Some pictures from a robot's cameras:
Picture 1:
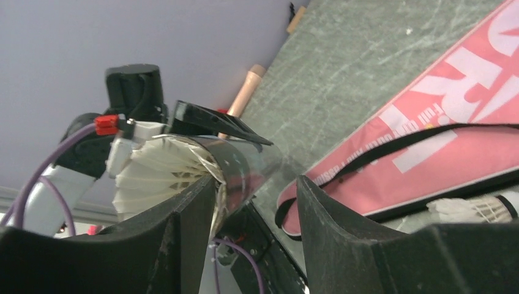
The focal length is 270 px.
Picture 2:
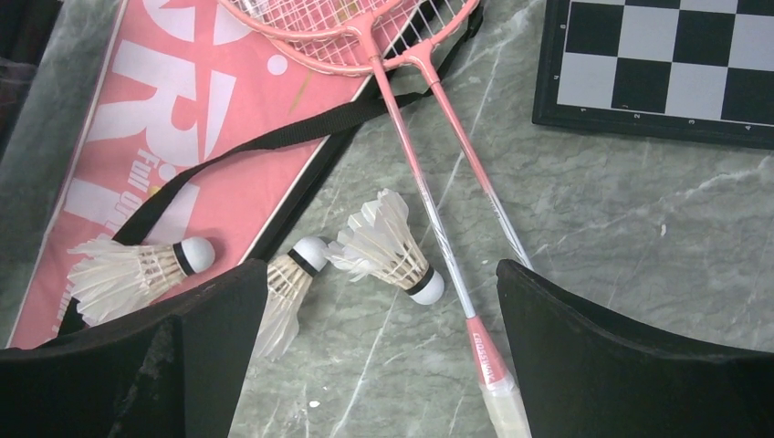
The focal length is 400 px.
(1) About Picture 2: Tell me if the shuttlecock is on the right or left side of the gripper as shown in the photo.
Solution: left
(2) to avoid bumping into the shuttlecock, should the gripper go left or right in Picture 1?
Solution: left
